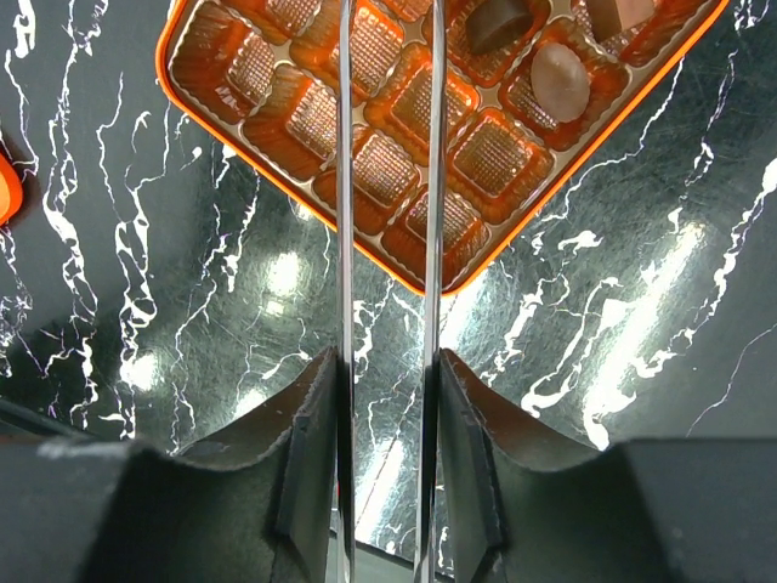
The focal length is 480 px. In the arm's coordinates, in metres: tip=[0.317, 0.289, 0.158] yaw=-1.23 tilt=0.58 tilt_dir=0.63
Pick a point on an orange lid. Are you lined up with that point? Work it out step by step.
Orange lid: at (9, 181)
Going straight down, the gripper lands at: (425, 277)
Gap right in the picture ≈ -0.282 m
Gap up in the picture ≈ 0.044 m
Picture right, in the arm's axes = (cos(yaw), sin(yaw)) = (cos(-1.23), sin(-1.23)) = (0.334, -0.942)
Picture up, in the arm's axes = (-sin(yaw), cos(yaw)) = (0.942, 0.334)
Move = gap right × picture right + gap up × picture up = -0.282 × (0.334, -0.942) + 0.044 × (0.942, 0.334) = (-0.053, 0.280) m
Goal = tip + move = (0.317, 0.289) + (-0.053, 0.280) = (0.264, 0.569) m
Distance to move = √((-0.053)² + 0.280²) = 0.285 m
Lined up (within 0.02 m)? 0.285 ≥ 0.02, so no
